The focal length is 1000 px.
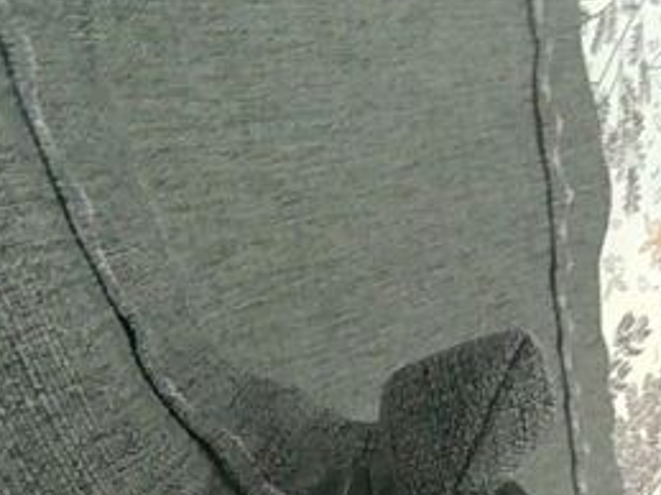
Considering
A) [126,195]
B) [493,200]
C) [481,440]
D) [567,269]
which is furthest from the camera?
[567,269]

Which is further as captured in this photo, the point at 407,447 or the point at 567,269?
the point at 567,269

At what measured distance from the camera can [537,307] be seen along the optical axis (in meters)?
0.309

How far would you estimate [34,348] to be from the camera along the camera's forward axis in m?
0.180

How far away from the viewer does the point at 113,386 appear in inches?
7.55

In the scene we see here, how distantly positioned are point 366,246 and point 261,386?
0.155 ft

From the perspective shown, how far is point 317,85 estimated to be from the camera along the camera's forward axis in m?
0.234

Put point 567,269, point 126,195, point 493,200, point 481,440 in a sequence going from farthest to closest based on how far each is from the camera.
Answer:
point 567,269 > point 493,200 > point 126,195 > point 481,440

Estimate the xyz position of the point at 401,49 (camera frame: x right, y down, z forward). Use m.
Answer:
(0.018, -0.049, 0.258)

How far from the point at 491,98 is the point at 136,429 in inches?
5.78

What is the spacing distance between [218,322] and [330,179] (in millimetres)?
47

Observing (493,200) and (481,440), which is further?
(493,200)

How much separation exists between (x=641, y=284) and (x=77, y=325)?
25.2cm

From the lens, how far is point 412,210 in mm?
261

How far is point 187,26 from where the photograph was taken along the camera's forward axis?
206 millimetres

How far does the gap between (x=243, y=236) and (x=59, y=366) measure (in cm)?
5.1

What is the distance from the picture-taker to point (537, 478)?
1.014ft

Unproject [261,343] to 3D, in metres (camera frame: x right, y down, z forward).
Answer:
(-0.015, 0.021, 0.220)

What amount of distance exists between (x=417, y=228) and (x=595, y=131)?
0.314ft

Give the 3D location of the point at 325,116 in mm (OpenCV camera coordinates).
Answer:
(-1, -29, 235)

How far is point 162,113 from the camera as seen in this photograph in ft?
0.657

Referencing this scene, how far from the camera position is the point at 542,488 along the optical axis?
0.312 m

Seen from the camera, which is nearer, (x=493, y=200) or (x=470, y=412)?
(x=470, y=412)
